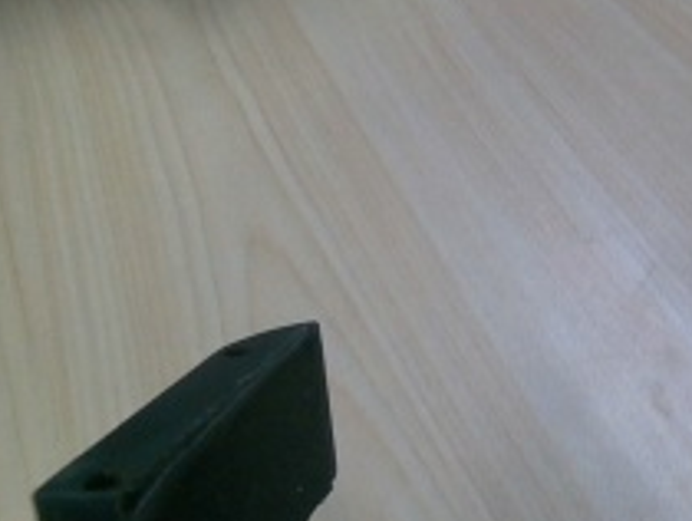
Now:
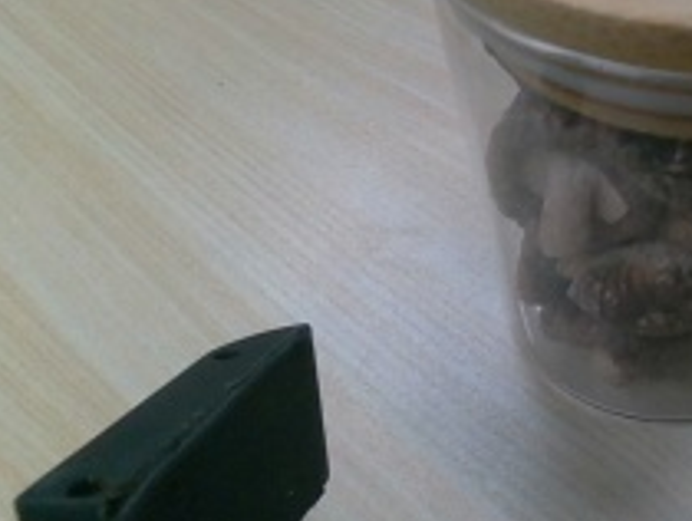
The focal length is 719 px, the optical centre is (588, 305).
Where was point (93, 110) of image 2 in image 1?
[659, 268]
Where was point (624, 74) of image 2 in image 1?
moved
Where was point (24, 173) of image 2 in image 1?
[586, 338]
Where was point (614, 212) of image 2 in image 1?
out of view
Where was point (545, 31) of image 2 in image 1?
moved
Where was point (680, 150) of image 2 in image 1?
moved
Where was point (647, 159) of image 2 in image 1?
out of view
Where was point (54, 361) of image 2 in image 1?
out of view
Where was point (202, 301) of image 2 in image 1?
out of view
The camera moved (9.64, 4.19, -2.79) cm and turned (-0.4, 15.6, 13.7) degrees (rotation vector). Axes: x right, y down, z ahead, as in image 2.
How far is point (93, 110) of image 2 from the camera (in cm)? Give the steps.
In image 1: (659, 268)
Lens distortion: small
With the camera's turn undone = (659, 268) rotated by (0.4, -15.6, -13.7) degrees = (452, 270)
Parallax in x = 452 - 93 = 359 px
Pixels from centre = 452 - 588 = -136 px
Depth = (focal length * move right - pixels from centre * move ahead) / parallax = (719 * 9.64 - (-136) * (-2.79)) / 359 = (6931.16 - 379.44) / 359 = 6551.72 / 359 = 18.2 cm
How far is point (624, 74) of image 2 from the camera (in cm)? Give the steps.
In image 1: it moved, so can't triangulate
Depth ≈ 6.6 cm
